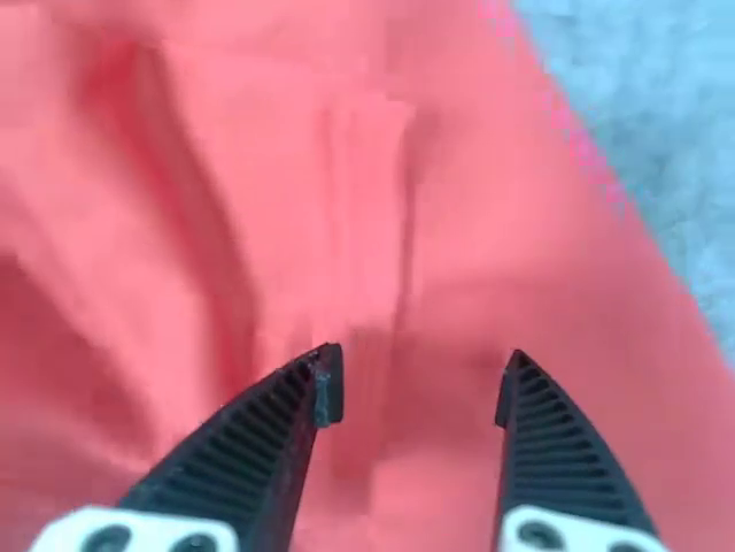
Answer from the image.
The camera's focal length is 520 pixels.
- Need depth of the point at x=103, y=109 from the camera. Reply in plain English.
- Depth: 0.116 m.
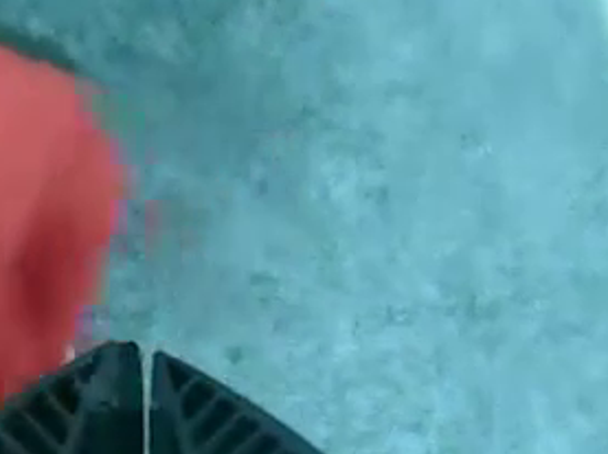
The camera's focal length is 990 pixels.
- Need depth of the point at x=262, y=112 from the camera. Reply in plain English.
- Depth: 0.273 m.
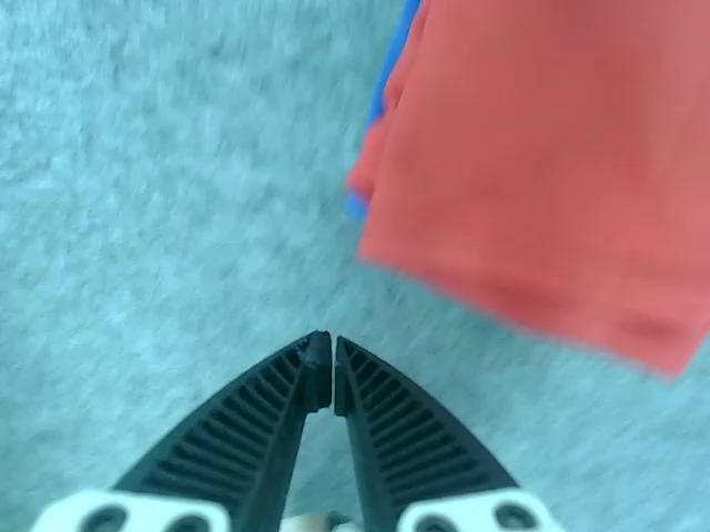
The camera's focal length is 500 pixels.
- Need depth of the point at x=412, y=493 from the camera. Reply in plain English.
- Depth: 0.081 m.
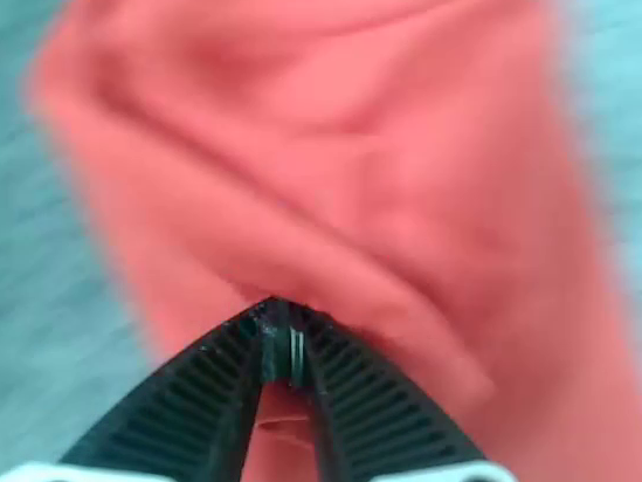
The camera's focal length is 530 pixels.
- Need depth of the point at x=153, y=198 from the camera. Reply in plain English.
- Depth: 0.124 m.
